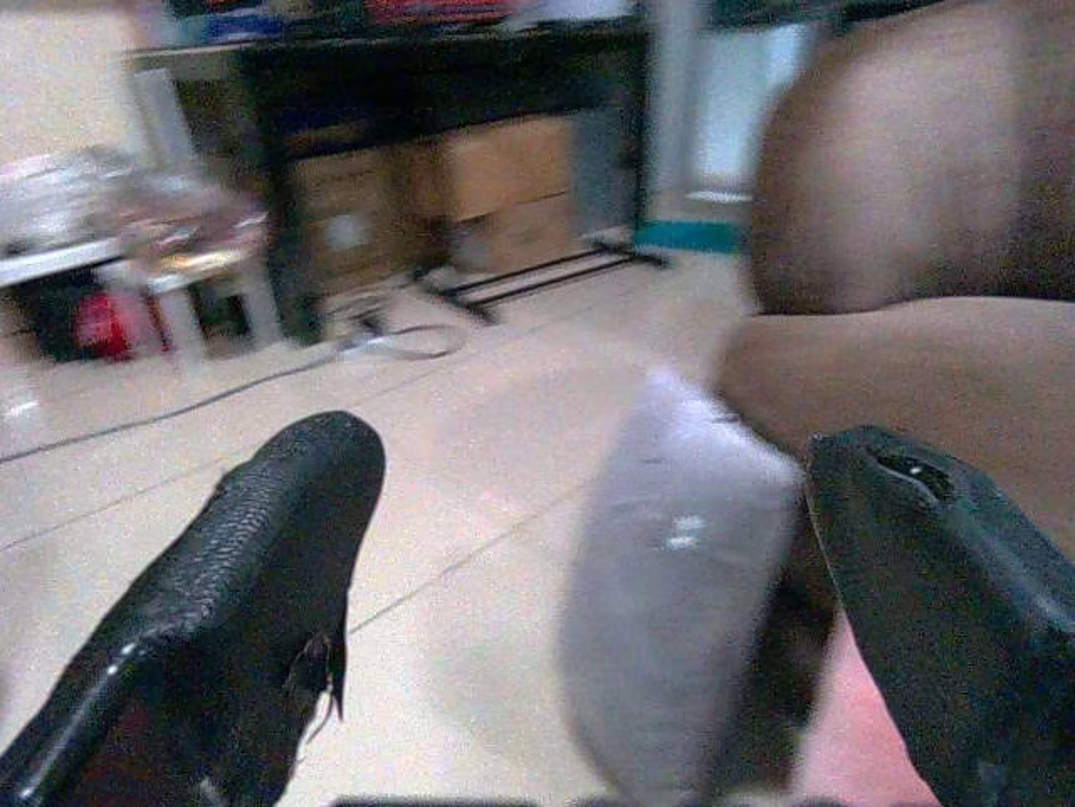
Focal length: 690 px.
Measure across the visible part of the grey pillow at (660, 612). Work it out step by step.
True span ≈ 39.4 cm
Endpoints: (608, 776), (725, 409)
Span in pixels = √((725 − 608)² + (776 − 409)²) = 385 px
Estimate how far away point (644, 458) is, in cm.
65.0
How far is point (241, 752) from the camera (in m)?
0.064
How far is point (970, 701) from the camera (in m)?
0.067
